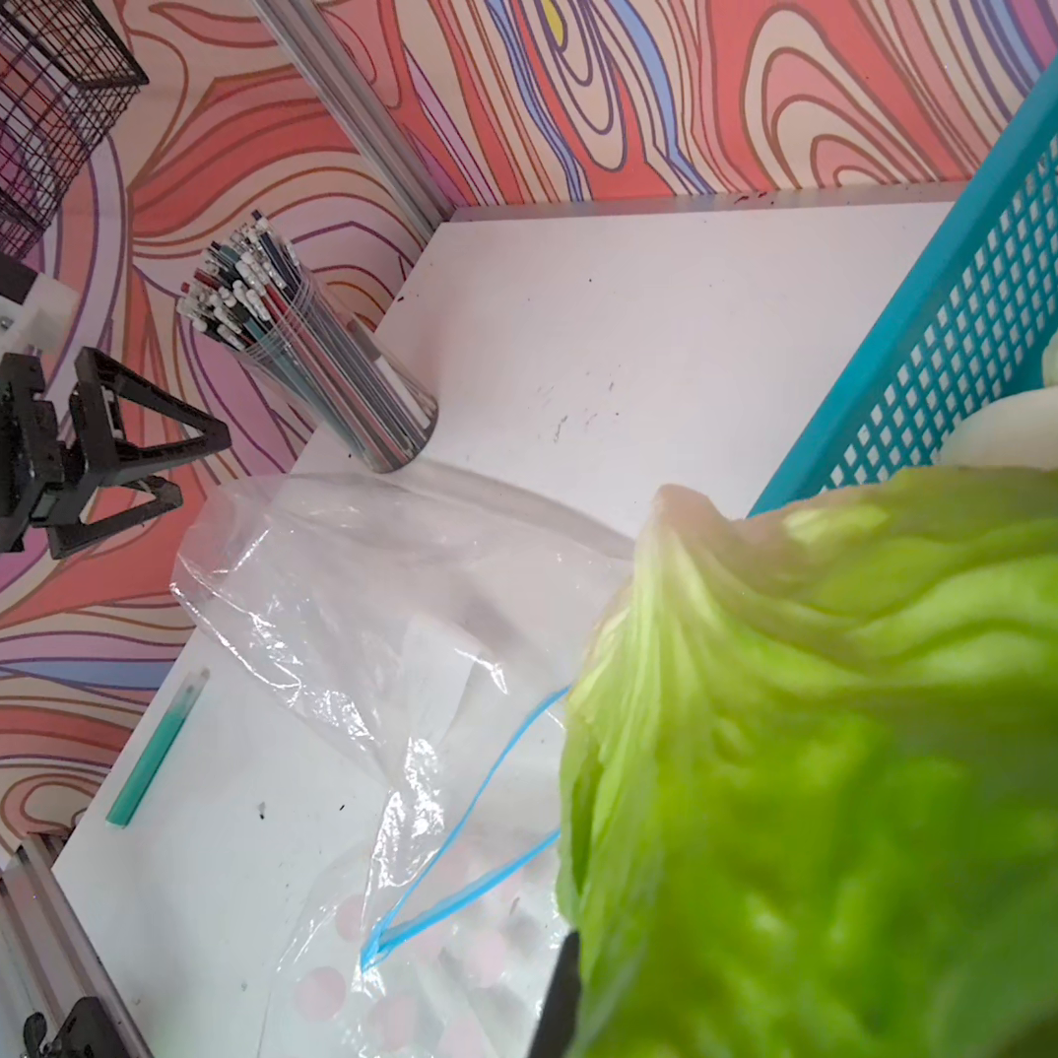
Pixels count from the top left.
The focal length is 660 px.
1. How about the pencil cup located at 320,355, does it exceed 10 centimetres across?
no
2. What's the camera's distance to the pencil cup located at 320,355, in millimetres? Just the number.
497
